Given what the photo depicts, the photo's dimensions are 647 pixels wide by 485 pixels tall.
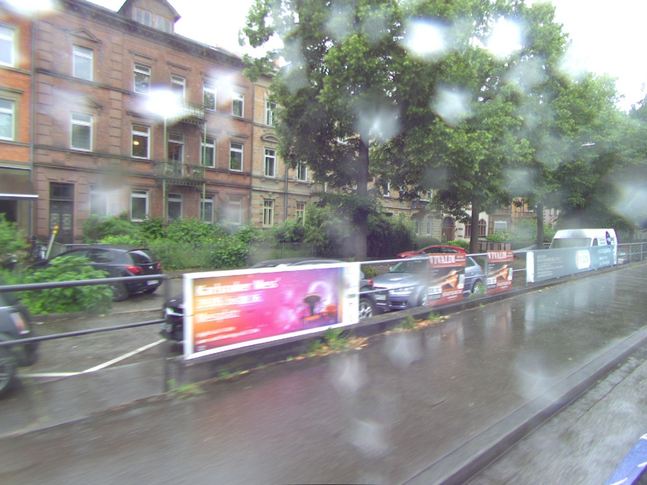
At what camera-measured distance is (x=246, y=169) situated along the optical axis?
2842cm

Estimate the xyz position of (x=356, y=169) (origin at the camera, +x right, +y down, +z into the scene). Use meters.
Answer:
(1.48, -3.13, 17.88)

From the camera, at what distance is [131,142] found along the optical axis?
2357cm

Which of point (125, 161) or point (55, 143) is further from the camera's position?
point (125, 161)

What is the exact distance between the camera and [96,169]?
22064 millimetres

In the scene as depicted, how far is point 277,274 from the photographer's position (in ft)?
15.0

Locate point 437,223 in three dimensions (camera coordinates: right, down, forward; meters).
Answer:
(12.81, -2.04, 44.88)

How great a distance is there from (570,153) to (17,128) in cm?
3394

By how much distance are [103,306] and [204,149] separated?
1890 cm

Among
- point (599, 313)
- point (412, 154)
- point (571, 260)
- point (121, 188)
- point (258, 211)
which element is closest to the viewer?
point (599, 313)

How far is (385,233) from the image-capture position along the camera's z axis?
28.0 metres

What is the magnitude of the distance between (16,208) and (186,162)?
9.04 metres

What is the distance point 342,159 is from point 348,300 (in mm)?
10903

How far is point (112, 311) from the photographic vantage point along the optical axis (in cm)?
1023

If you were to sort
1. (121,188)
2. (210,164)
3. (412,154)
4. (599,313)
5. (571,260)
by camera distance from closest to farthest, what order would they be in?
(599,313) → (571,260) → (412,154) → (121,188) → (210,164)

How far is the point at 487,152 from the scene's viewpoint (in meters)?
14.4

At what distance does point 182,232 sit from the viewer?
2288 centimetres

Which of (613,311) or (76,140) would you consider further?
(76,140)

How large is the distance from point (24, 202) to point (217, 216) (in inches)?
407

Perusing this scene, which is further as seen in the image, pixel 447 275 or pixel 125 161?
pixel 125 161

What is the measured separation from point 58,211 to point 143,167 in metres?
4.97

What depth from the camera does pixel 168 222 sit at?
1019 inches

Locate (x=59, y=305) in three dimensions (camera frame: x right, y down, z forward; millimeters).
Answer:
(-6058, 1393, 9377)
